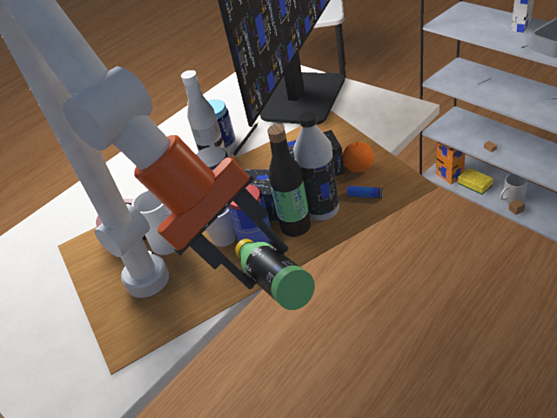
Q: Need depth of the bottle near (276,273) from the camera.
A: 67 centimetres
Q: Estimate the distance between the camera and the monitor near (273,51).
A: 120 centimetres
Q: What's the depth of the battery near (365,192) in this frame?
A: 111 centimetres
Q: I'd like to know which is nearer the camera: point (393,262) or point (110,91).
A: point (110,91)
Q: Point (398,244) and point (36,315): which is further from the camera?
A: point (398,244)
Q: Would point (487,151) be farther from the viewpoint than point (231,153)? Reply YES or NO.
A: YES
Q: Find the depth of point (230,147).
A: 133 centimetres
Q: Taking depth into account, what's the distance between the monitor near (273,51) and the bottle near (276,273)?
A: 68 centimetres
